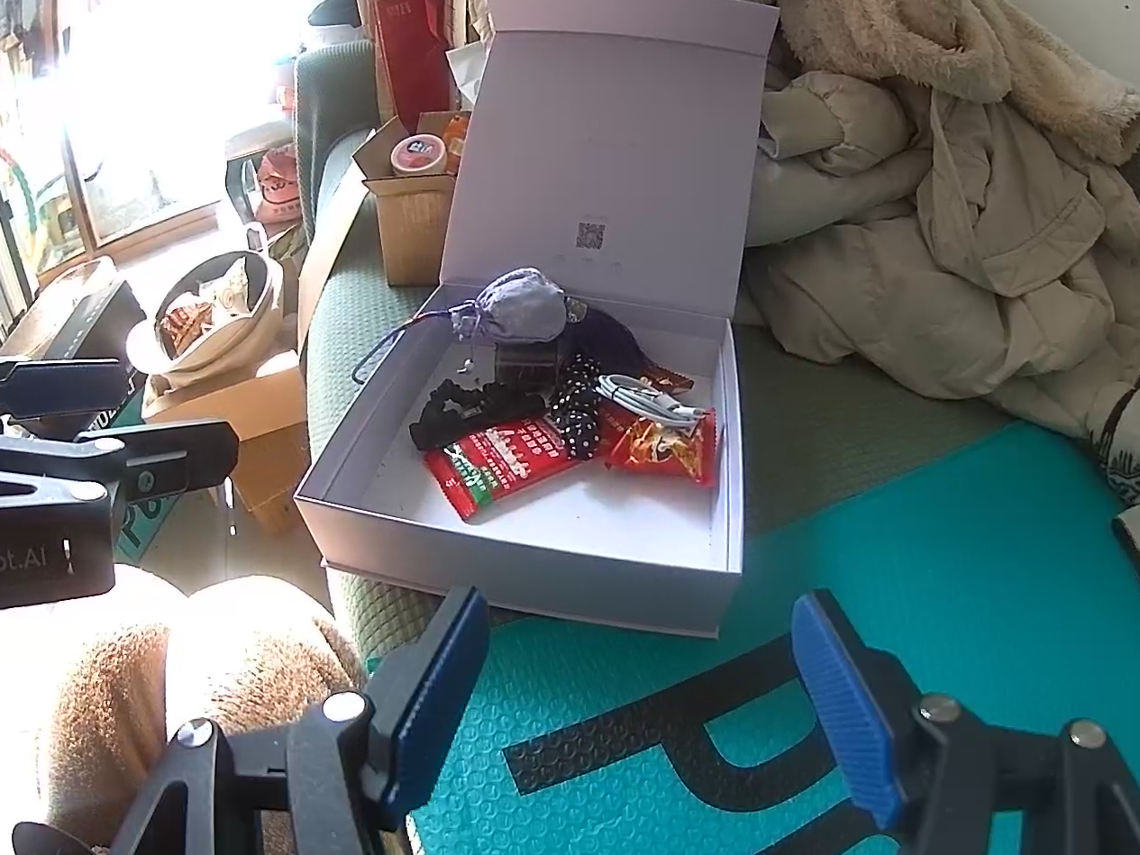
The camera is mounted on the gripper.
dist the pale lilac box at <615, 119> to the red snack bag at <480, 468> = 28.3 centimeters
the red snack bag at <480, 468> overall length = 8.3 centimeters
